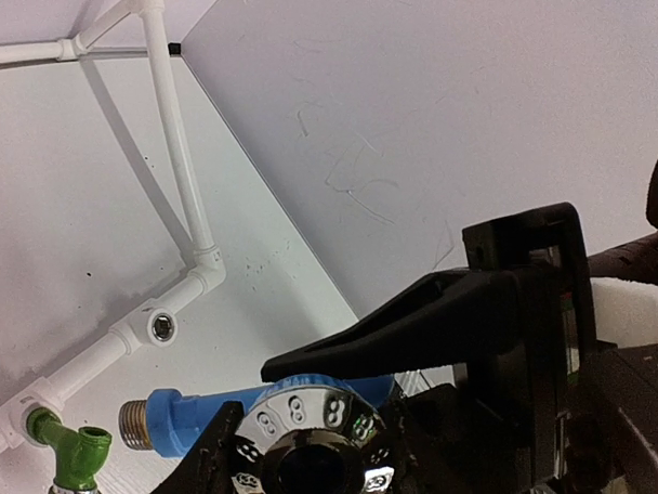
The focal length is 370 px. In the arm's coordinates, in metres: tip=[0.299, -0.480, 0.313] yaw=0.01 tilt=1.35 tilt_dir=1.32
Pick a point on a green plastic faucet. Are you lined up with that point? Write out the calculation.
Green plastic faucet: pixel (81, 451)
Spot straight below the gripper: (67, 446)
Offset right in the picture ~ -0.018 m (as if seen from straight overhead; perspective puts the point's pixel right of the landing spot)
Offset up in the picture ~ -0.011 m
Picture right, in the arm's axes = (cos(yaw), sin(yaw)) = (cos(0.01), sin(0.01)) = (1.000, 0.010)
Picture up, in the arm's axes = (-sin(yaw), cos(yaw)) = (-0.010, 1.000)
Move = offset right * picture right + offset up * picture up = -0.018 * (1.000, 0.010) + (-0.011) * (-0.010, 1.000) = (-0.018, -0.011) m
Target = tip + move = (0.299, -0.480) + (-0.018, -0.011) = (0.281, -0.491) m
Distance to move = sqrt((-0.018)**2 + (-0.011)**2) = 0.021 m
Lined up (within 0.02 m)? 0.021 >= 0.02, so no
